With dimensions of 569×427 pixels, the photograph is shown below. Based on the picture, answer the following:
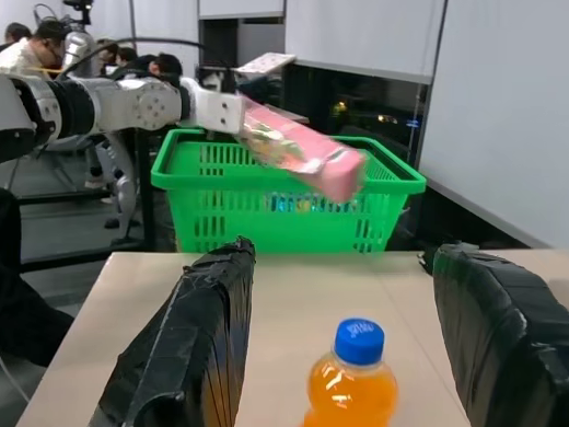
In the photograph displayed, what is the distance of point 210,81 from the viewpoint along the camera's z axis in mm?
563

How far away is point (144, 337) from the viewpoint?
64mm

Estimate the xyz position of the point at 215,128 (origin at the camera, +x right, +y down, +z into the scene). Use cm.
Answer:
(-8.9, -11.0, 56.3)

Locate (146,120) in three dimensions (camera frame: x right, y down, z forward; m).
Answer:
(-0.156, -0.104, 0.493)

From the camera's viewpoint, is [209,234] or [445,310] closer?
[445,310]

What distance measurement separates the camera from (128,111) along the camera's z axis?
47.0 centimetres

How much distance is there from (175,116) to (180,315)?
49.2 cm

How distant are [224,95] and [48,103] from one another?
209mm

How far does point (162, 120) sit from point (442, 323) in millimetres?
472

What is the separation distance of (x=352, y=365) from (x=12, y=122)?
0.328 metres

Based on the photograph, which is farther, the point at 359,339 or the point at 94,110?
the point at 94,110

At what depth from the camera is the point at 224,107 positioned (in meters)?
0.548

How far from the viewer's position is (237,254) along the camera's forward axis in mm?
93

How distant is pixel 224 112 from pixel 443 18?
95.9 centimetres

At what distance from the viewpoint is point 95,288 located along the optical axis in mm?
563

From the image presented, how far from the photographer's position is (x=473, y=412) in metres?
0.075

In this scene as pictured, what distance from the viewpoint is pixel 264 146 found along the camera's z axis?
562 mm

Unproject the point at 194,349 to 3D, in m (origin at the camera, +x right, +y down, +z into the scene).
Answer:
(-0.013, 0.019, 0.060)

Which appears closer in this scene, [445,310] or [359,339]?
[445,310]

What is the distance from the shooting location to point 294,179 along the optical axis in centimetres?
60.8

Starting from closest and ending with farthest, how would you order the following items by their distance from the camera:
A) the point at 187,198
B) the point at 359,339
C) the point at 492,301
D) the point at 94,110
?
the point at 492,301, the point at 359,339, the point at 94,110, the point at 187,198

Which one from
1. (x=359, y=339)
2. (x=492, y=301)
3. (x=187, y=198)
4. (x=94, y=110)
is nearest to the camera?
(x=492, y=301)
